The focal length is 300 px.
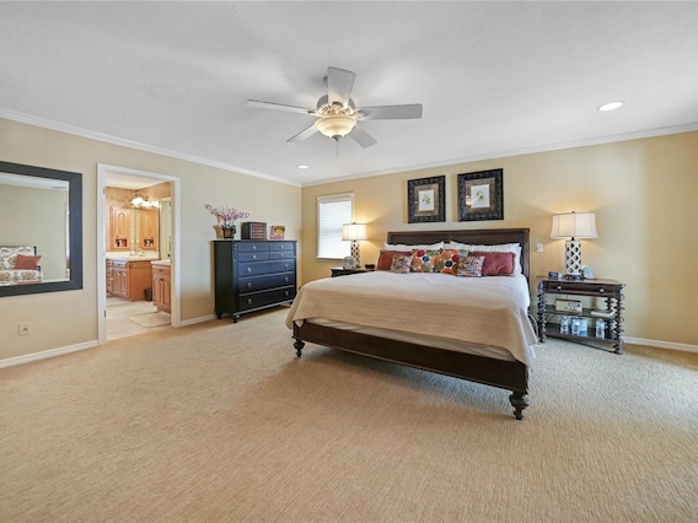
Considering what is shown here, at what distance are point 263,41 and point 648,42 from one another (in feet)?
8.26

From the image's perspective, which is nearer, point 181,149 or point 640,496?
point 640,496

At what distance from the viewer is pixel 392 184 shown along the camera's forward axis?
5367mm

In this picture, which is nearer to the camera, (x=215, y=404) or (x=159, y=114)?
(x=215, y=404)

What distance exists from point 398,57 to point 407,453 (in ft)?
8.52

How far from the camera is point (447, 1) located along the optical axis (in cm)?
166

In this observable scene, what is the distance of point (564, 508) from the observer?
4.55 feet

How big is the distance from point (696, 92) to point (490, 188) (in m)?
2.12

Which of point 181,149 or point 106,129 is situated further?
point 181,149

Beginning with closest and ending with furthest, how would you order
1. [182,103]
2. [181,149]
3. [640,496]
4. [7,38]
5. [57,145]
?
[640,496]
[7,38]
[182,103]
[57,145]
[181,149]

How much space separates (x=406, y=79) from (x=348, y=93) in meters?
0.54

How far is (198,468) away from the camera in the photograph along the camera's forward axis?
168 cm

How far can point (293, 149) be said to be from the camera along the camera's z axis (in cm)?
420

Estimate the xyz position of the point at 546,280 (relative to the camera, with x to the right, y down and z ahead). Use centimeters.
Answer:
(239, 23, 364)

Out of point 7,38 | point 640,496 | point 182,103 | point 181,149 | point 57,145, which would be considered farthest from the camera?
point 181,149

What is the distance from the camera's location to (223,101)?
281 centimetres

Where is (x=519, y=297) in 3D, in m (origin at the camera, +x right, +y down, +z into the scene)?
(1.41, 0.30, 2.48)

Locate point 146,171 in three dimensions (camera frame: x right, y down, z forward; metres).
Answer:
(-2.72, -1.22, 4.13)

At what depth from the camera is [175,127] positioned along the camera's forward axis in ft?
11.3

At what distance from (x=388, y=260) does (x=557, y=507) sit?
3478 millimetres

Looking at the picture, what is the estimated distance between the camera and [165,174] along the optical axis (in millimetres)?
4339

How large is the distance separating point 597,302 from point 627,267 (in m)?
0.53

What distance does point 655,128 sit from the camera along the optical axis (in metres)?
3.39
